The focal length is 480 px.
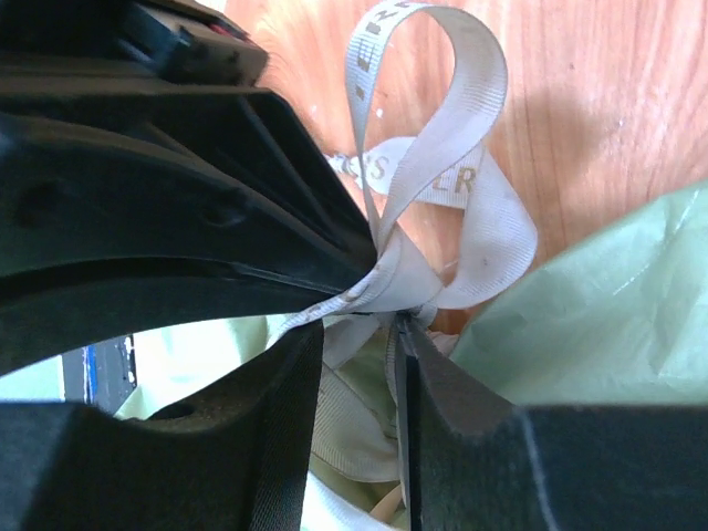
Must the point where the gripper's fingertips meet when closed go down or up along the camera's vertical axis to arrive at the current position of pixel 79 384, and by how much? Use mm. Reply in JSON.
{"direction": "down", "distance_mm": 81}

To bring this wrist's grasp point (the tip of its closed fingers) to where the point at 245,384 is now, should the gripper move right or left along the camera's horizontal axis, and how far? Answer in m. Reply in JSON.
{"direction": "left", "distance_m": 0.022}

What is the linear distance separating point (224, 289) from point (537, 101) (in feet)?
0.403

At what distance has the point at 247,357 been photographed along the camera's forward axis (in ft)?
0.625

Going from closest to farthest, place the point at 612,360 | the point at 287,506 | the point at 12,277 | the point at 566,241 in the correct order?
the point at 12,277, the point at 287,506, the point at 612,360, the point at 566,241

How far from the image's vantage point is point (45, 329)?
0.268 ft

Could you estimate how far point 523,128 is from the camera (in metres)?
0.164

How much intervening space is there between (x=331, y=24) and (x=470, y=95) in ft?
0.397

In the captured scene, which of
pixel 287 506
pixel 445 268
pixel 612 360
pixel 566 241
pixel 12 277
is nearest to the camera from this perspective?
pixel 12 277

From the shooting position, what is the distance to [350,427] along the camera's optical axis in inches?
5.79

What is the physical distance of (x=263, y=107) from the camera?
0.130 metres

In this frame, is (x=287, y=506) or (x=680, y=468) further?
(x=287, y=506)

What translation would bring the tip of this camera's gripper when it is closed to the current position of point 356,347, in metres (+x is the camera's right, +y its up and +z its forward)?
(-0.001, -0.007, 0.000)

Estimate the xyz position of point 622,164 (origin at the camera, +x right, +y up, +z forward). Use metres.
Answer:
(0.084, 0.032, 0.144)

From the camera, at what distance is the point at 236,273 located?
0.109 meters

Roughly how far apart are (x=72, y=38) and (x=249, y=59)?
0.045m

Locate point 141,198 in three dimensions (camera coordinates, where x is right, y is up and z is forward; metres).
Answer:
(-0.033, 0.011, 0.077)

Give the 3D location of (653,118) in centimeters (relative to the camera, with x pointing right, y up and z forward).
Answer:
(9.1, 4.4, 13.8)

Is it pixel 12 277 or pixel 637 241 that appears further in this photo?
pixel 637 241

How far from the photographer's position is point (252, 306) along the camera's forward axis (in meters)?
0.117

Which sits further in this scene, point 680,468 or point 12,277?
point 12,277

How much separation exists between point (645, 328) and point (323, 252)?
3.16 inches

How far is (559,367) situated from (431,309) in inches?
1.72

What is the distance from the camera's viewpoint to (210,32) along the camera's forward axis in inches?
4.25

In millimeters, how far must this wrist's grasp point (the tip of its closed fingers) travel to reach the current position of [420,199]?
65

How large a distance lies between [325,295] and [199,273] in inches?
1.41

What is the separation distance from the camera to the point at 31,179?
6.0 cm
